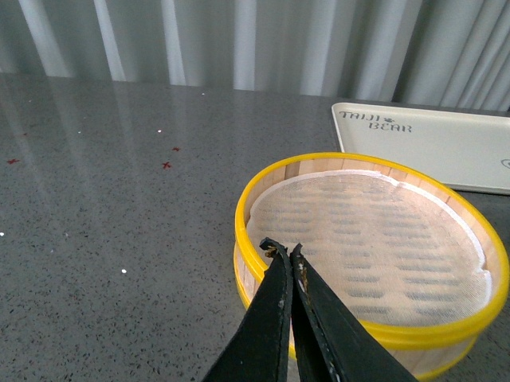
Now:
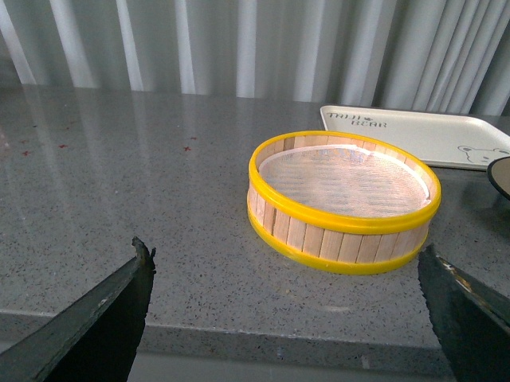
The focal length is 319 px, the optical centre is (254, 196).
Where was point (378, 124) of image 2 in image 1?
[401, 128]
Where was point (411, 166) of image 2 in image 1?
[456, 209]
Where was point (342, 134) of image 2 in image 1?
[361, 157]
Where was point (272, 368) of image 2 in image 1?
out of view
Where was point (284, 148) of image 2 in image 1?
[286, 176]
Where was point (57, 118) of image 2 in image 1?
[16, 119]
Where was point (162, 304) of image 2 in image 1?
out of view
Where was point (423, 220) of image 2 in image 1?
[488, 323]
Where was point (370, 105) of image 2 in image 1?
[391, 99]
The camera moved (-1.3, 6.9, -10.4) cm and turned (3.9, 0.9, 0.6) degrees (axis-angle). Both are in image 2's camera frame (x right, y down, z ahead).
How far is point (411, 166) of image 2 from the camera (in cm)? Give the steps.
Same point in image 1: (456, 209)
Lens distortion: small
With the camera's turn undone = (456, 209) rotated by (-3.9, -0.9, -0.6) degrees = (450, 229)
Parallax in y = 229 − 166 = 63 px
Pixels from centre = 229 − 196 = 33 px
Depth = (focal length × move down − pixels from centre × move ahead) / parallax = (319 × 6.9 − 33 × (-10.4)) / 63 = (2201.1 − (-343.2)) / 63 = 2544.3 / 63 = 40.4 cm
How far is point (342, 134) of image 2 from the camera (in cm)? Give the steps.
Same point in image 1: (361, 157)
Lens distortion: small
With the camera's turn undone = (361, 157) rotated by (-3.9, -0.9, -0.6) degrees = (355, 178)
Parallax in y = 178 − 134 = 44 px
Pixels from centre = 178 − 196 = -18 px
Depth = (focal length × move down − pixels from centre × move ahead) / parallax = (319 × 6.9 − (-18) × (-10.4)) / 44 = (2201.1 − 187.2) / 44 = 2013.9 / 44 = 45.8 cm
